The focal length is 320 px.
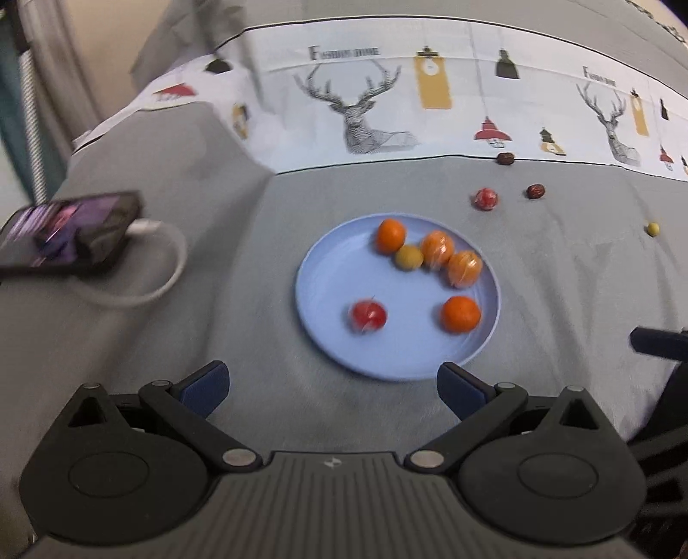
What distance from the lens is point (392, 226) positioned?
33.2 centimetres

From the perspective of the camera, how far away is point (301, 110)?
0.50 meters

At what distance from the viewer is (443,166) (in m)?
0.45

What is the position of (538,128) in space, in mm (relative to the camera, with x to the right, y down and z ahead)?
(405, -317, 488)

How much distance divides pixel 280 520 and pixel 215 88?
523 millimetres

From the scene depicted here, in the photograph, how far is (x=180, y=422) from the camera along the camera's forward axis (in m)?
0.07

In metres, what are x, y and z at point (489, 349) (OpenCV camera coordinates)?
(0.144, 0.058, 0.272)

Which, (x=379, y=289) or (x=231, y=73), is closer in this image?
(x=379, y=289)

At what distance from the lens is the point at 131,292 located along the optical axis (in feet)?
0.56

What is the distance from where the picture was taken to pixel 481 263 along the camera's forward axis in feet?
0.98

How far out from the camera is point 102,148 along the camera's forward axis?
0.867ft

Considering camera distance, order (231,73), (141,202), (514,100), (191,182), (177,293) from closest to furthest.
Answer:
(141,202) < (177,293) < (191,182) < (231,73) < (514,100)

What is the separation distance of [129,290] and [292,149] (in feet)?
1.32

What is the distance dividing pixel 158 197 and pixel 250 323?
0.14m

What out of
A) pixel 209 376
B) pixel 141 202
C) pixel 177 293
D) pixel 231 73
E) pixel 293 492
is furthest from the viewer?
pixel 231 73

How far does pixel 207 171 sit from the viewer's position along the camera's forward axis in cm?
30.0

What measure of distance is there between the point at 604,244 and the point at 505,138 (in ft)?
0.91

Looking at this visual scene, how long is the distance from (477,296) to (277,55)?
0.51 meters

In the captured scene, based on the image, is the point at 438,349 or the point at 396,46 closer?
the point at 438,349

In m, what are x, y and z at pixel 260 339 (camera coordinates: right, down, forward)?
(-0.069, 0.048, 0.287)

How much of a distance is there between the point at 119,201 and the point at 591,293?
0.47m

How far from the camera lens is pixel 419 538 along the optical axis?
3.8 centimetres

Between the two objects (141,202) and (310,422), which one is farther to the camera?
(310,422)
